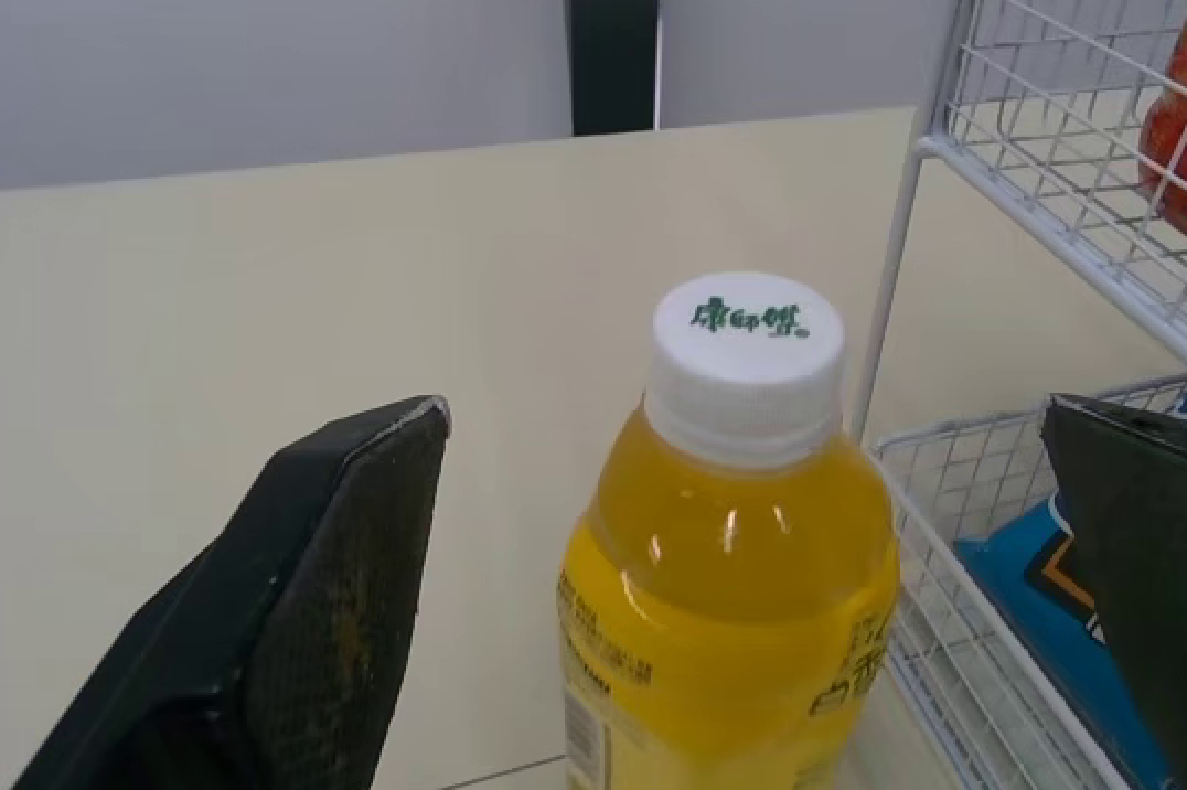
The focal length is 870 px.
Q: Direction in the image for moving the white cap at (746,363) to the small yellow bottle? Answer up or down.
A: Down
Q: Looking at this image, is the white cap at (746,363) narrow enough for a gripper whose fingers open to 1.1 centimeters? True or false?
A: False
